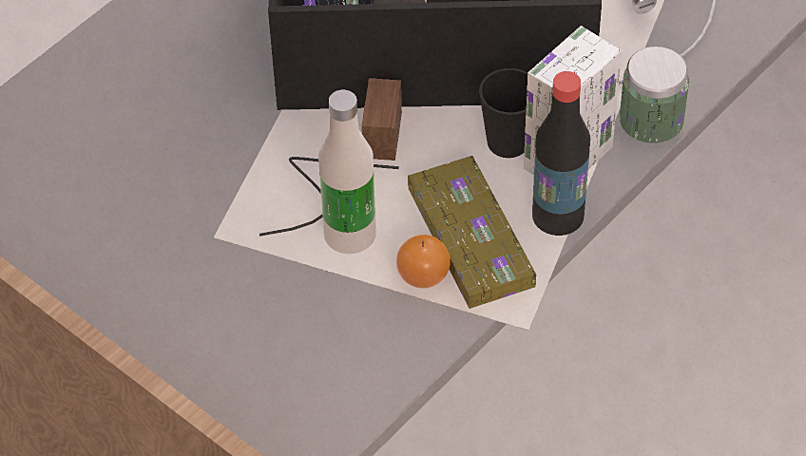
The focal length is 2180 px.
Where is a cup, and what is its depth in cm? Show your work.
Position in the image: (505, 111)
Edge pixels: (503, 68), (503, 157)
Size in the image = 157 - 68 = 89 px
True size: about 10.5 cm
Distance from the camera = focal length * true size / size in the image = 2180 * 10.5 / 89 = 257.2 cm
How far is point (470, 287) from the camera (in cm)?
241.8
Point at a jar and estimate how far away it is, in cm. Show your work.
Position in the image: (654, 95)
Edge pixels: (647, 142), (660, 48)
Size in the image = sqrt((660 - 647)^2 + (142 - 48)^2) = 95 px
True size: about 11.2 cm
Distance from the camera = focal length * true size / size in the image = 2180 * 11.2 / 95 = 257.0 cm
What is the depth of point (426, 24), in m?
2.50
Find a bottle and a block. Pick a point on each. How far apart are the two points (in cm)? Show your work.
Bottle: at (562, 161), depth: about 238.7 cm
Block: at (382, 117), depth: about 252.7 cm
Gap in the image plane: about 20.6 cm
Depth gap = 252.7 - 238.7 = 14.0 cm
Straight-line distance = sqrt(gap in the image plane^2 + depth gap^2) = sqrt(20.6^2 + 14.0^2) = 24.9 cm
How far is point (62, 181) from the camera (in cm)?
255.3
